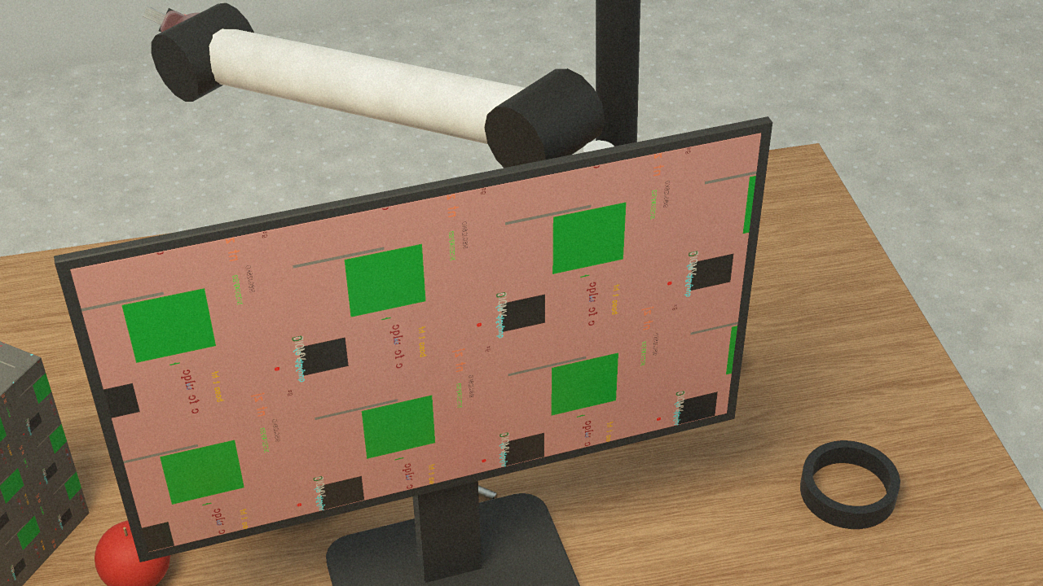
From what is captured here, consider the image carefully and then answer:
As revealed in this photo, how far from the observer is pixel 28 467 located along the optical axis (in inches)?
53.86

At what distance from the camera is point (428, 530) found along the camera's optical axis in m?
1.355

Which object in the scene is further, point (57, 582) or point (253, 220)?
point (57, 582)

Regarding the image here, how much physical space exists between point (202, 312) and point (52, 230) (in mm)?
2133

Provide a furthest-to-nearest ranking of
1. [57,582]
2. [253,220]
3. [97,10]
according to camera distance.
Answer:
1. [97,10]
2. [57,582]
3. [253,220]

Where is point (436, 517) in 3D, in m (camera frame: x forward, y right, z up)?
(1.346, -0.076, -0.201)

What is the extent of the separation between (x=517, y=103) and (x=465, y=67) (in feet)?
6.995

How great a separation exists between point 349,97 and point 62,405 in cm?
44.7

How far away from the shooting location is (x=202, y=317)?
110.2 centimetres

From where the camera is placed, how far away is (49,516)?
1.421 m

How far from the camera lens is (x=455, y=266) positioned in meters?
1.144

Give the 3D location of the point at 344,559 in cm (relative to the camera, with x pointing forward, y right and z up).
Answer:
(142.5, -16.8, -25.3)

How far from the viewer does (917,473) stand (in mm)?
1513

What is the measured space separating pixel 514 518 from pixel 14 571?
1.543 ft

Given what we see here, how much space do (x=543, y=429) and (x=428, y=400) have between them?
0.394 feet

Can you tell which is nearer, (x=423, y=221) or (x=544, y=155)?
(x=423, y=221)

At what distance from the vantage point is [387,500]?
1.297 metres

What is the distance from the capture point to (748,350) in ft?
5.398

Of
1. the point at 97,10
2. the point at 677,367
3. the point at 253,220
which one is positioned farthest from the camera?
the point at 97,10

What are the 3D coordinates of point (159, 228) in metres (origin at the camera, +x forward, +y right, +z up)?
(3.100, -0.746, 0.133)

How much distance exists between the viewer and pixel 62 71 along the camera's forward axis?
353.2cm

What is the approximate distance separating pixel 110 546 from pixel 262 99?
7.160ft

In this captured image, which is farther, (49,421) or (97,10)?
(97,10)
